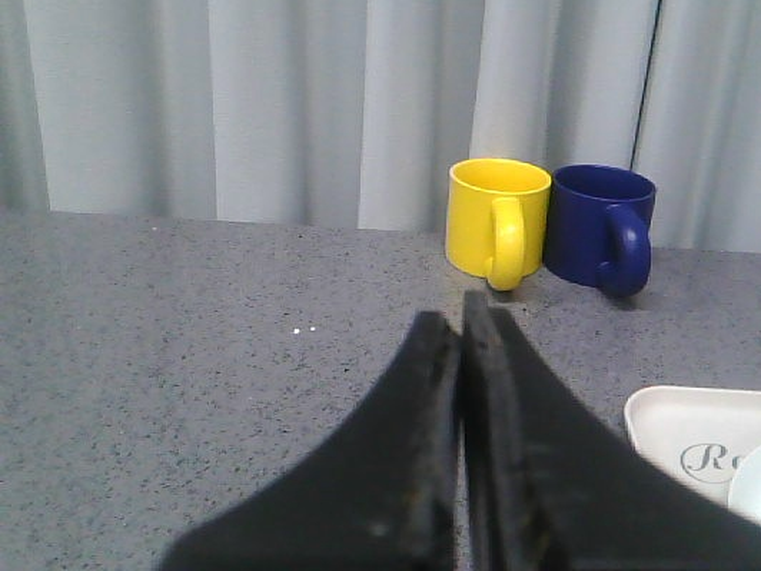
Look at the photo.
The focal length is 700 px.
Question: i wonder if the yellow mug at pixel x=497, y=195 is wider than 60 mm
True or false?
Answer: True.

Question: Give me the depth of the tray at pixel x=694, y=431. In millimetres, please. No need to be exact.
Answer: 429 mm.

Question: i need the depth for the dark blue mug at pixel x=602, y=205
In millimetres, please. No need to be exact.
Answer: 569 mm.

